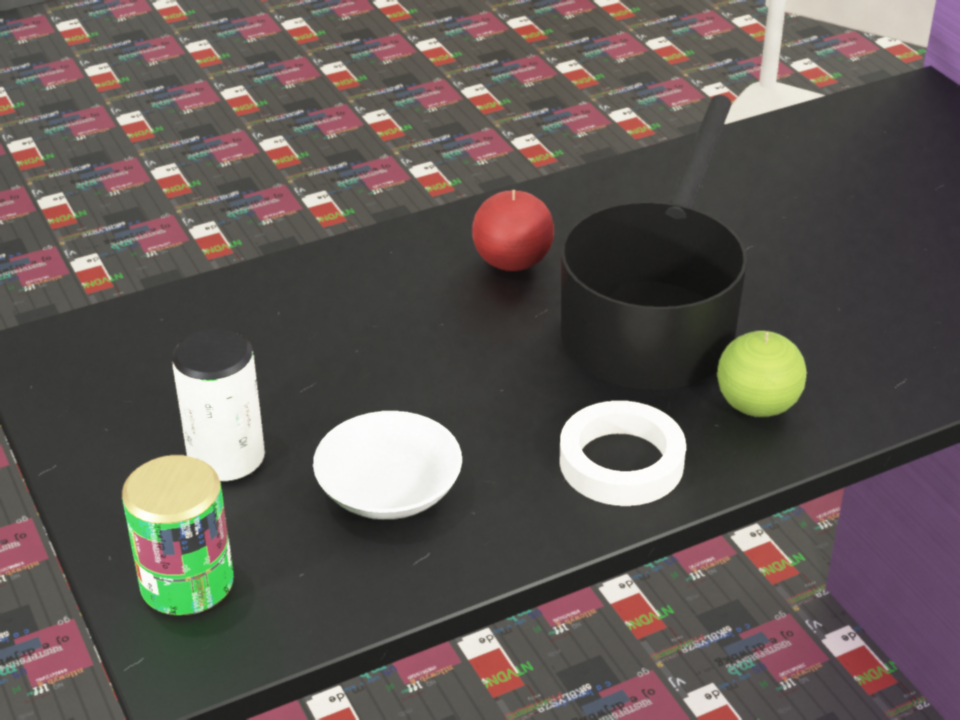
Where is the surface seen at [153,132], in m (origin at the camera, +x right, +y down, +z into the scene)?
(-0.717, -0.499, 3.615)

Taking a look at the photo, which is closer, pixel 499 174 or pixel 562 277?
pixel 562 277

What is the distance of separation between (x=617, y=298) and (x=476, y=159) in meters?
1.96

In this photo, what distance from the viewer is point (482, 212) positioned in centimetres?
162.0

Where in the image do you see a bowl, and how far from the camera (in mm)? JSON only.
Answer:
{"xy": [387, 464], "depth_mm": 1426}

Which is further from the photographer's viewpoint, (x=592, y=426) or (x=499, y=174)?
(x=499, y=174)

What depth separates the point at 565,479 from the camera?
1.42 m

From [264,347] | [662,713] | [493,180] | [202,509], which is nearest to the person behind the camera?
[202,509]

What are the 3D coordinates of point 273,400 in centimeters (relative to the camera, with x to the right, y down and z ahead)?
(-18.8, 3.7, 149.9)

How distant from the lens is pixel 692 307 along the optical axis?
1451 mm

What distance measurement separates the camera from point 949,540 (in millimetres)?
2224

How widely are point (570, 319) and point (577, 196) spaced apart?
0.28m

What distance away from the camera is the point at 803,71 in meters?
3.81

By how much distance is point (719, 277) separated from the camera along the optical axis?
157.9 cm

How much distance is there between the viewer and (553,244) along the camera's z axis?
1.69 m

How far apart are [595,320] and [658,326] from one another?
59mm

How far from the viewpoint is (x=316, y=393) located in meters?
1.51

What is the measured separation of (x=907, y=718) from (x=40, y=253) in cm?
188.1
